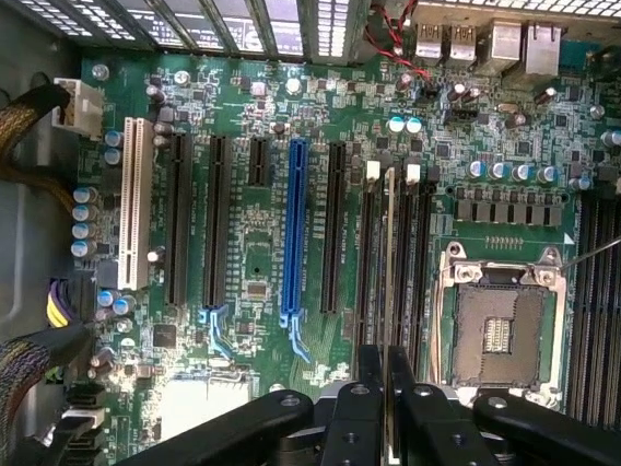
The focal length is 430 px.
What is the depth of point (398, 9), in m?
0.200
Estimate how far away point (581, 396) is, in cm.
24.5
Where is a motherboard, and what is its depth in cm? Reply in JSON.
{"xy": [280, 217], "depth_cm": 23.2}
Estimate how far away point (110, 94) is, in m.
0.223
